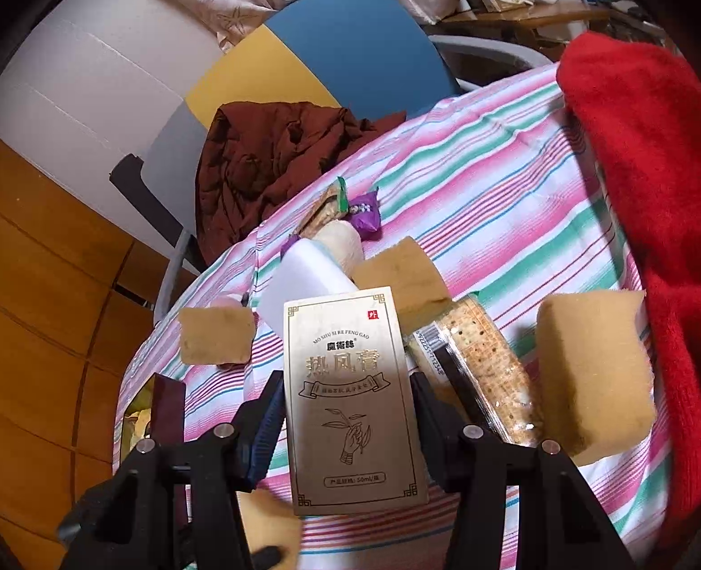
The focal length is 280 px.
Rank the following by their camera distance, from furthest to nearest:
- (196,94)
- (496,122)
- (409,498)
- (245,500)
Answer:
1. (196,94)
2. (496,122)
3. (245,500)
4. (409,498)

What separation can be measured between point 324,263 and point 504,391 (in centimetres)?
12.4

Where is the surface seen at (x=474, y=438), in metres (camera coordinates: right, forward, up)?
(0.039, 0.070, -0.047)

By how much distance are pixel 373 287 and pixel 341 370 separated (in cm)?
8.8

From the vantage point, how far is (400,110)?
0.730 meters

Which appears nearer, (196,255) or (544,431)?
(544,431)

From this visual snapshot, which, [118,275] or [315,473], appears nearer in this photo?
[315,473]

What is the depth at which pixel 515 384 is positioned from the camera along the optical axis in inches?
4.67

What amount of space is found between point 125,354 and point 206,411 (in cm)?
101.2

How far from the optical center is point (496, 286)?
171 millimetres

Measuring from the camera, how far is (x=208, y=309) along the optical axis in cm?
25.6

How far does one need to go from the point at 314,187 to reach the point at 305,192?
0.019 m

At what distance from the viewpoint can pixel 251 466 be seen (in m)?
0.064

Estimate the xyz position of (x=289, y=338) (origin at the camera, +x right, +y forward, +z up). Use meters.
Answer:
(-0.028, 0.123, -0.024)

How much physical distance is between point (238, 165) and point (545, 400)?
2.867 ft

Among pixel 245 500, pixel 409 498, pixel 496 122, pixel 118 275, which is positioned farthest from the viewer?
pixel 118 275

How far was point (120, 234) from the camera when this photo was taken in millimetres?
1115

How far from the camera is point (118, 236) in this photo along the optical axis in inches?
43.30

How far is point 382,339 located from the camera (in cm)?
11.7

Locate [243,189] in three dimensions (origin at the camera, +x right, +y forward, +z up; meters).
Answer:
(-0.341, 0.810, 0.312)

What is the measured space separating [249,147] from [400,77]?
0.496 m

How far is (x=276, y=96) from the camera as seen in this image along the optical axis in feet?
2.227

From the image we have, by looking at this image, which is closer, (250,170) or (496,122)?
(496,122)
